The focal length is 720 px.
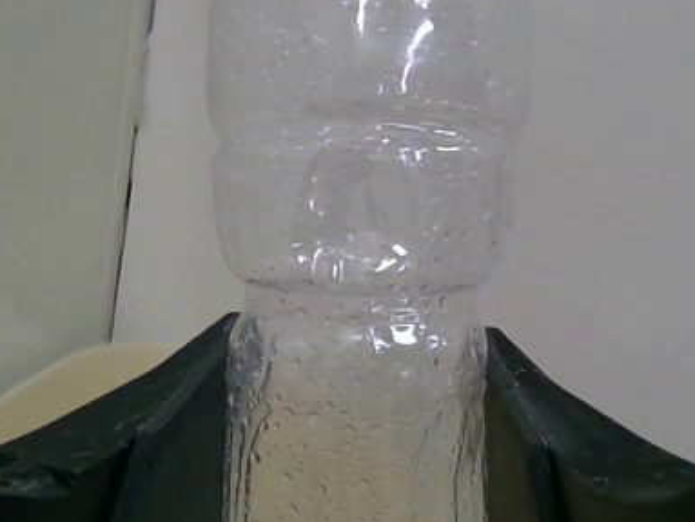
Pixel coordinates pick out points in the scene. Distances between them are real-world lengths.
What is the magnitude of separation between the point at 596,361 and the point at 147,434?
0.486 metres

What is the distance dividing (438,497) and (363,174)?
2.39 inches

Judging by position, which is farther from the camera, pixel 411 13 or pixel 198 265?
pixel 198 265

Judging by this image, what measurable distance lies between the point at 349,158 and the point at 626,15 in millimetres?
378

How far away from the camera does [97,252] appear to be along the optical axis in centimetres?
70.5

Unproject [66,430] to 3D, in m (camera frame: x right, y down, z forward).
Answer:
(-0.035, 0.021, 0.091)

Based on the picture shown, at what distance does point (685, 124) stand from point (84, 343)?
0.604 meters

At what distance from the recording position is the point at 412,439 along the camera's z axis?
0.129 metres

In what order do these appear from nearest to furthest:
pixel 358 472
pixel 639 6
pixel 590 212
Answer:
pixel 358 472, pixel 639 6, pixel 590 212

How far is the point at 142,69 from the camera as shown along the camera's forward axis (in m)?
0.644

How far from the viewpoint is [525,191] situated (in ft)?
1.675

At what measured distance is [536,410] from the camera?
0.314ft

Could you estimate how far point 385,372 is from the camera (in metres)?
0.129

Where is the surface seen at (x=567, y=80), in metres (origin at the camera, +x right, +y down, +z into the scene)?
(0.148, -0.122, 0.472)

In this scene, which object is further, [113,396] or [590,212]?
[590,212]

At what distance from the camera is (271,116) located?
0.442 ft

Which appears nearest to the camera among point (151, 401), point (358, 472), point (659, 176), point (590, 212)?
point (151, 401)

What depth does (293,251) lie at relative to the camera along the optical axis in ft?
0.428

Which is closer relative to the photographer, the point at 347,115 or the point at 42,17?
the point at 347,115

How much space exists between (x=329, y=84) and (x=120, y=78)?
543 mm

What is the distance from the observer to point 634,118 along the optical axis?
45.6 centimetres

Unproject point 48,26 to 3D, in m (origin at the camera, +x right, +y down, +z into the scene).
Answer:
(-0.221, -0.174, 0.540)

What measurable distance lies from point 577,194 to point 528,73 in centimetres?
9.1
